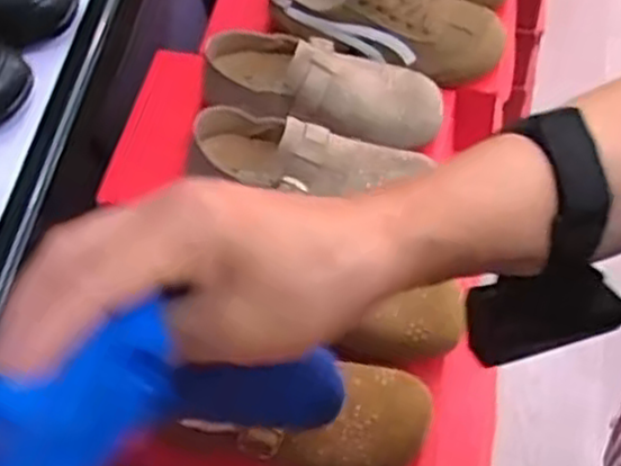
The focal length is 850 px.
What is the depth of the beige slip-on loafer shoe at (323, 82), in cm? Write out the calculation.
Edges: (204, 58), (443, 112)
Actual span across the view: about 22.5 cm
Span in pixels = sqrt((443 - 204)^2 + (112 - 58)^2) = 245 px
Distance = focal length * actual span / span in pixels = 850 * 22.5 / 245 = 78.1 cm
